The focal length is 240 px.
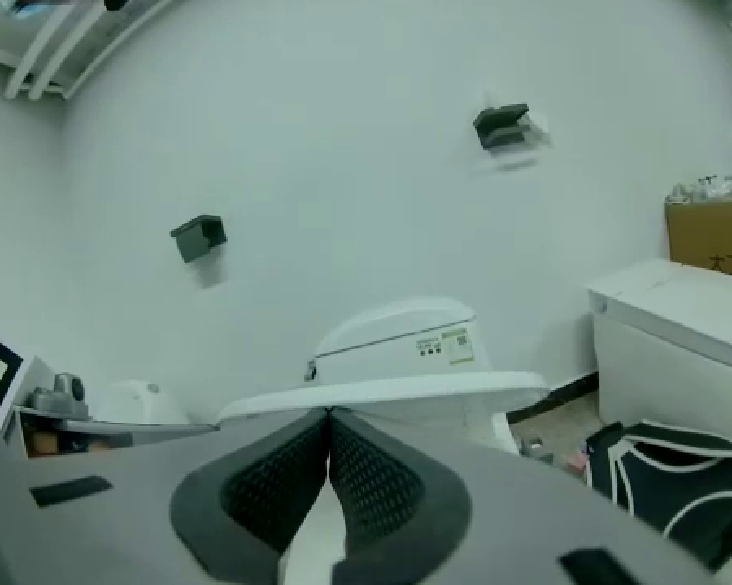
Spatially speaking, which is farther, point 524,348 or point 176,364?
point 176,364

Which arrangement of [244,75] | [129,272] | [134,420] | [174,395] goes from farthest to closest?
[174,395], [129,272], [244,75], [134,420]

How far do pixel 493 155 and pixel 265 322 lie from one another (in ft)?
3.292

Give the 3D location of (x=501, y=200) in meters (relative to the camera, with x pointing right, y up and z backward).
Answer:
(0.461, 0.300, -0.755)

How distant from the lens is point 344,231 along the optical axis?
31.39 inches

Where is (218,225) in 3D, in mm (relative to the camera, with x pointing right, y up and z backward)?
(-547, 253, -798)

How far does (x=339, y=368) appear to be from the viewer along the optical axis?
0.539 m

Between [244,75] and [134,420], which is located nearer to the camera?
[134,420]

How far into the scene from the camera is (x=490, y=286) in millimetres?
804

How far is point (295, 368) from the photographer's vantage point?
88.8 cm

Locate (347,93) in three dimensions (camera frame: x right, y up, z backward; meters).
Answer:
(-0.046, 0.699, -0.713)

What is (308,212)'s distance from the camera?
0.792 metres

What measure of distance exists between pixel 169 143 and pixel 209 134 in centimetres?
22.7

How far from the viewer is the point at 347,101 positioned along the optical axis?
2.358 feet

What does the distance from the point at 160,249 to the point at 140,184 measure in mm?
353

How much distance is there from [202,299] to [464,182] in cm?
107.3

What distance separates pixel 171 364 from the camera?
0.933 metres

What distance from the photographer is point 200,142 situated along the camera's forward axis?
759mm

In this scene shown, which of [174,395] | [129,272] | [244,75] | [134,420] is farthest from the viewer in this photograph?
[174,395]

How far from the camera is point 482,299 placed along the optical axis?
2.665 feet

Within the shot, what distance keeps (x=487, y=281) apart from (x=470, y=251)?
11.9 centimetres

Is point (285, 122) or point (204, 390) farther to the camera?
point (204, 390)

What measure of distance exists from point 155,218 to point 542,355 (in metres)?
1.685
